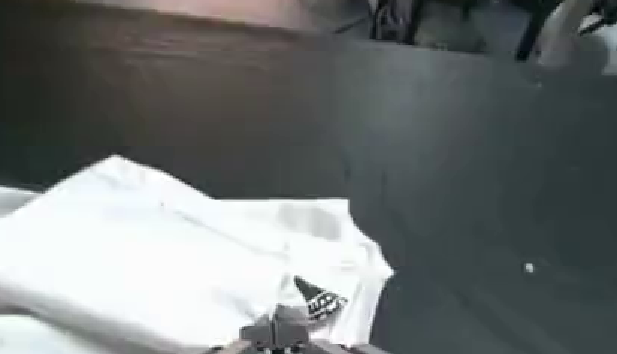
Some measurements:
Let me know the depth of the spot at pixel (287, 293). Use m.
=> I'd estimate 0.249m.
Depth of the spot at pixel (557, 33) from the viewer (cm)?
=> Estimated at 161.5cm.
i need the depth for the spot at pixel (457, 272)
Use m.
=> 0.303m or so.
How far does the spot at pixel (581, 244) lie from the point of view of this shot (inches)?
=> The spot at pixel (581, 244) sits about 13.4in away.
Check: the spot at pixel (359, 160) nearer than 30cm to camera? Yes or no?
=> No
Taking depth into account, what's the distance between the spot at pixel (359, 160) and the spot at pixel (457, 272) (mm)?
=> Around 118mm, point to point.
